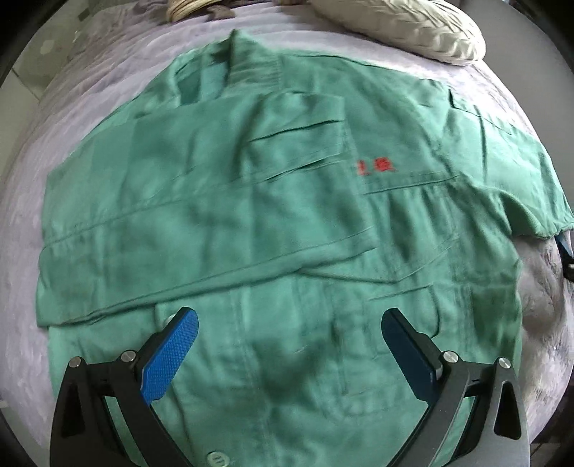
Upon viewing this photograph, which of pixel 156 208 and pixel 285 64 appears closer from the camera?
pixel 156 208

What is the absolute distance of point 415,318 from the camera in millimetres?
217

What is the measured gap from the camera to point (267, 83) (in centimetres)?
32.4

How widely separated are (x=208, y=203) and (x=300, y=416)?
10.07 inches

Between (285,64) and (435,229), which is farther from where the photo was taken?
(285,64)

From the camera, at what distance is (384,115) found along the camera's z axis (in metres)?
0.295

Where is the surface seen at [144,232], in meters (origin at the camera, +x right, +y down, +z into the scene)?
(-0.177, -0.013, 0.230)

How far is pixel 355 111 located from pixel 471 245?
0.895 feet

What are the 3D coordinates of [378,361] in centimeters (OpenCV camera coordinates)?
(9.8, 12.7, 19.9)

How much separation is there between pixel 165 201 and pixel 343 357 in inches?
10.77

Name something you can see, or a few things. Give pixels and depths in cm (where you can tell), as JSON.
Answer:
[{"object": "lilac bed cover", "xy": [89, 107]}, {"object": "large green work jacket", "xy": [287, 200], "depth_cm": 24.7}, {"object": "beige pillow", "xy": [405, 25]}]

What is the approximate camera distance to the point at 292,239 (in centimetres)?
23.4

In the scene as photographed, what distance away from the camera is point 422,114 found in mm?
302

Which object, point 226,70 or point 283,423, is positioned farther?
point 226,70

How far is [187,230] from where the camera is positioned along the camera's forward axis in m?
0.235

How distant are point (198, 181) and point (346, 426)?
13.19 inches

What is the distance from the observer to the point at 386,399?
0.597ft

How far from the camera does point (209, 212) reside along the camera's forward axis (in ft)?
0.791
